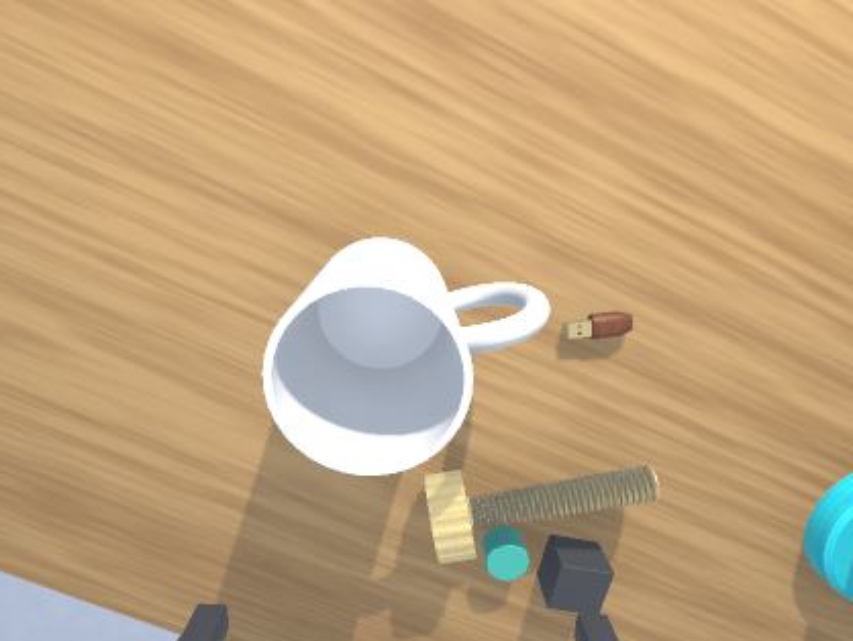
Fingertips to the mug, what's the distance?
17.4 cm.
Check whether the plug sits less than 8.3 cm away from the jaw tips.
No.
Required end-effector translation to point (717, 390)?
Right 16.9 cm / up 0.2 cm / forward 17.8 cm.
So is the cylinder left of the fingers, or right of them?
Right.
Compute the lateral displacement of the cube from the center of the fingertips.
Right 9.5 cm.
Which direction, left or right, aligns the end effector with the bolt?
Right.
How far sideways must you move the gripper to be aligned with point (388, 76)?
Left 0.8 cm.
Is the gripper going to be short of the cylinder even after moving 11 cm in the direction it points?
Yes.
